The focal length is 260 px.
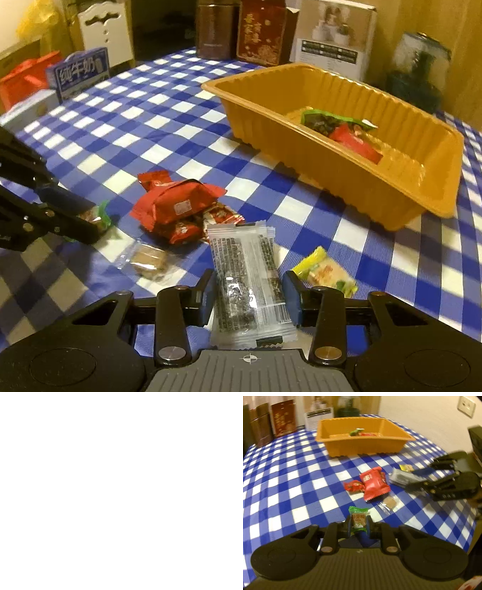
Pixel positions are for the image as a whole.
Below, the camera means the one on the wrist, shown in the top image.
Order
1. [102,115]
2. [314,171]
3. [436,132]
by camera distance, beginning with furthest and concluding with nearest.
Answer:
1. [102,115]
2. [436,132]
3. [314,171]

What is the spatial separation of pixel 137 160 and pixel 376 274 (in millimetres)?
260

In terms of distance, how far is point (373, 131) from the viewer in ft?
1.110

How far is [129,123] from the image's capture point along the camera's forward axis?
13.32 inches

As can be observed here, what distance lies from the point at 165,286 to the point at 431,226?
0.256 m

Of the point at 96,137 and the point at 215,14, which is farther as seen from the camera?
the point at 215,14

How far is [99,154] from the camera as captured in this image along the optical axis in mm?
285

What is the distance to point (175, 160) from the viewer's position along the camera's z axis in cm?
28.1

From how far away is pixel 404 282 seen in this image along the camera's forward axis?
17.5cm

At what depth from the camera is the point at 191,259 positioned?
0.189 m

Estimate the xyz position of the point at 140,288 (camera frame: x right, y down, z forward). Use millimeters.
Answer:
(-70, 64, 169)

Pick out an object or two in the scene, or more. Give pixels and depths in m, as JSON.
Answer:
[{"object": "yellow packet", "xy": [326, 270], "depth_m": 0.173}]

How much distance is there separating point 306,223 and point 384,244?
7.2 cm

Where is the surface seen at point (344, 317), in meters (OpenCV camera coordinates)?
(0.031, 0.036, 0.069)

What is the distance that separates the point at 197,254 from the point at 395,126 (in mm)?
304

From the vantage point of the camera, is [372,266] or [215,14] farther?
[215,14]

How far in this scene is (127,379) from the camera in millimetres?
43

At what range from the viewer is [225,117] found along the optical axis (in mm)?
358
